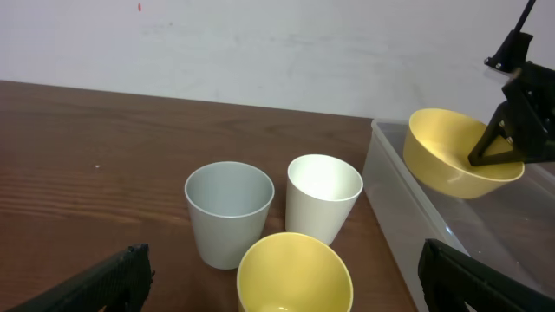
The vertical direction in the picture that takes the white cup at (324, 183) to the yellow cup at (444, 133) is up.
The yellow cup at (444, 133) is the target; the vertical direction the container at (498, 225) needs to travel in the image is up.
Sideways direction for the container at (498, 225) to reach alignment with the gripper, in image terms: left.
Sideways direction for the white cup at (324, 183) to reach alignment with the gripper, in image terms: left.
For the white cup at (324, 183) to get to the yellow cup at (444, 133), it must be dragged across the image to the right.
